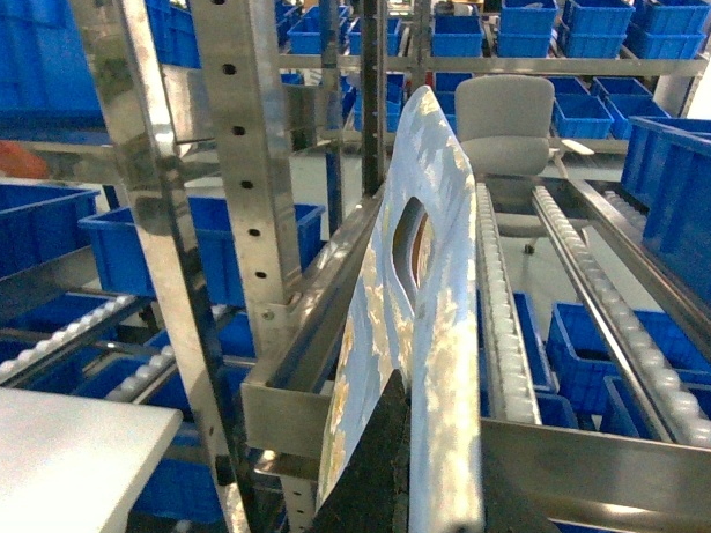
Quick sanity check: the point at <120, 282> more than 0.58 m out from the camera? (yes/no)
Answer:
Yes
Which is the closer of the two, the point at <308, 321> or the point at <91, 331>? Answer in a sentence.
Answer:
Between the point at <308, 321> and the point at <91, 331>, the one closer to the camera is the point at <308, 321>.
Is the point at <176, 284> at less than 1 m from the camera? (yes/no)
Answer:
Yes
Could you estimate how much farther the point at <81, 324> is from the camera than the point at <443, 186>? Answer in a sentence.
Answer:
The extra depth of the point at <81, 324> over the point at <443, 186> is 0.865 m.
